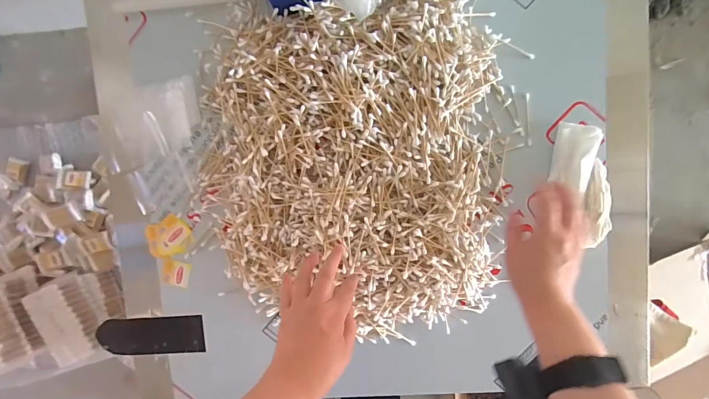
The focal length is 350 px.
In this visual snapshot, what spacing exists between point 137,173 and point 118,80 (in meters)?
0.140

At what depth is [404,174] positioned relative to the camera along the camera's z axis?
1.514 ft

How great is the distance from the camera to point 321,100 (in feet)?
1.519

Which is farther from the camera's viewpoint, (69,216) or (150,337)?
(69,216)

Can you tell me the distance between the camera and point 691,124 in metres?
0.868

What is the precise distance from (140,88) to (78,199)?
2.085 ft

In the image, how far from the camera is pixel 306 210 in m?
0.491

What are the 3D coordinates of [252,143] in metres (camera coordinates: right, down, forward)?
(-0.144, -0.080, 0.495)

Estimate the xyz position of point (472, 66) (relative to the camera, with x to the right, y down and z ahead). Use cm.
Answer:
(15.5, -17.5, 45.0)

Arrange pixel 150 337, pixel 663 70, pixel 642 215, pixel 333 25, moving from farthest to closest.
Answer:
pixel 663 70, pixel 150 337, pixel 642 215, pixel 333 25

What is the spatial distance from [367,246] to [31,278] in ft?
3.260

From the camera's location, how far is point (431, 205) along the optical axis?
18.98 inches

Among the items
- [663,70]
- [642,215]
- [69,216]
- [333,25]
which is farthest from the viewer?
[69,216]

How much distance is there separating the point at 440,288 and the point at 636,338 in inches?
11.99

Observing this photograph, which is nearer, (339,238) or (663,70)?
(339,238)

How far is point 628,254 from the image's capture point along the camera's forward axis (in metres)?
0.499

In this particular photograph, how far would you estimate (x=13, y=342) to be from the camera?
0.879 metres

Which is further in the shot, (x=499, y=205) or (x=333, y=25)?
(x=499, y=205)

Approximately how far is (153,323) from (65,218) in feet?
1.997

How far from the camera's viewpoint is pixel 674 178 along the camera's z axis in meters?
0.897

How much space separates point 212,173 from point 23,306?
0.807m

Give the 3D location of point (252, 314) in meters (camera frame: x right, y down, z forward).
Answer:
(-0.156, 0.176, 0.545)

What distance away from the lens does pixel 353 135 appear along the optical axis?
47.6 centimetres
